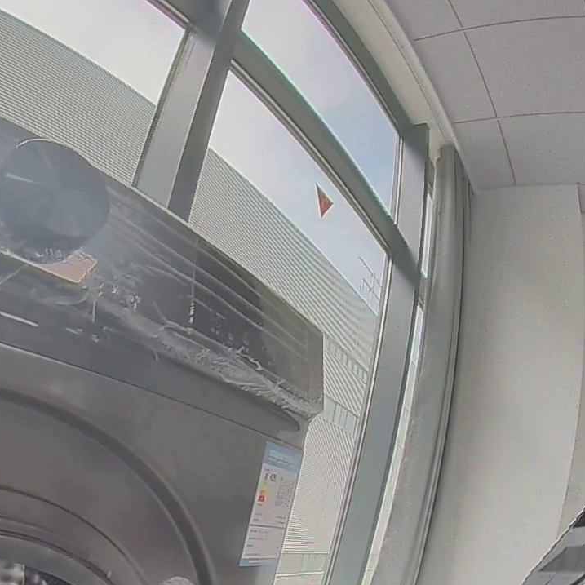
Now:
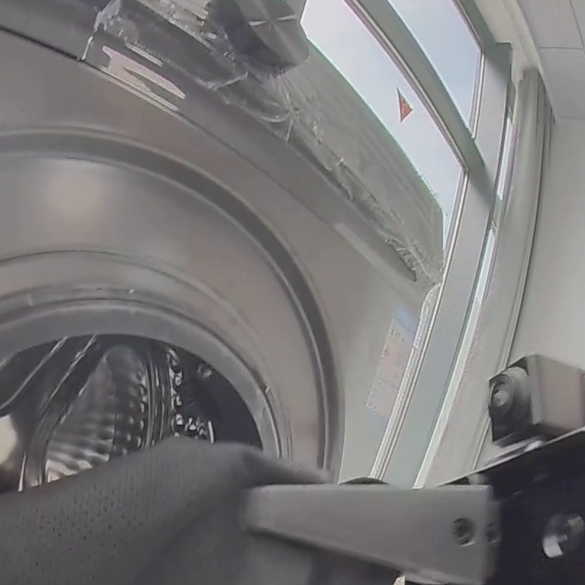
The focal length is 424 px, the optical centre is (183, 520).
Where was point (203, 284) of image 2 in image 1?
[14, 489]
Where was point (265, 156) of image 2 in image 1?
[67, 344]
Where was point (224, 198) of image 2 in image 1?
[23, 400]
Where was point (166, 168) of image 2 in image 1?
out of view
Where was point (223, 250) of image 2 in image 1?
[32, 451]
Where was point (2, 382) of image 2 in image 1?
out of view
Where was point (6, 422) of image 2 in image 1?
out of view
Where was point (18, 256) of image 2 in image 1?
out of view
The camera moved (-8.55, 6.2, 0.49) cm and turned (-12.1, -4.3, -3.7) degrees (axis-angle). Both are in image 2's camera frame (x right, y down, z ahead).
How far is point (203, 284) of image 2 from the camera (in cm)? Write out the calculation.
Same point in image 1: (14, 489)
Lens distortion: too large to triangulate
Depth by eye ≈ 21.9 cm
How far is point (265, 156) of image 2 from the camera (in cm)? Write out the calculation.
Same point in image 1: (67, 344)
Lens distortion: too large to triangulate
Depth by eye ≈ 18.9 cm
